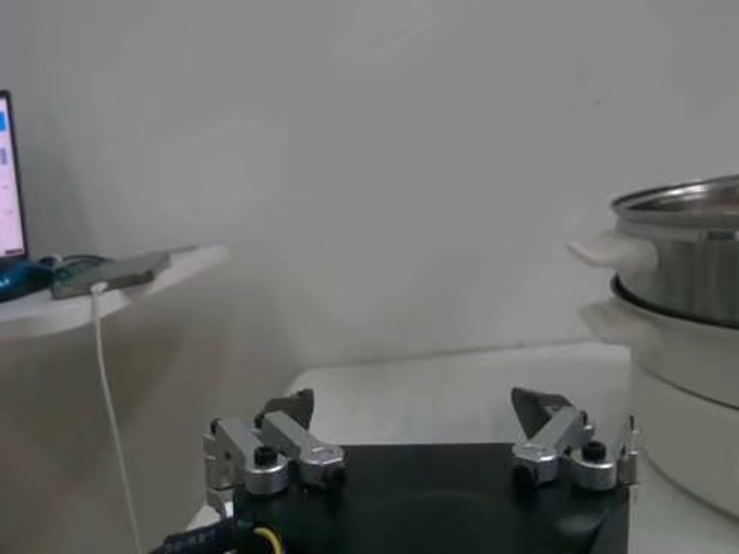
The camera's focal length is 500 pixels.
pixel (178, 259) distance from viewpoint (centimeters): 58.7
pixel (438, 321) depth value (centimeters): 73.0
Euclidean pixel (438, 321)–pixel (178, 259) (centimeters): 36.6
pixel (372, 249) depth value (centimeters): 72.7
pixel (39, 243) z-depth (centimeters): 82.1
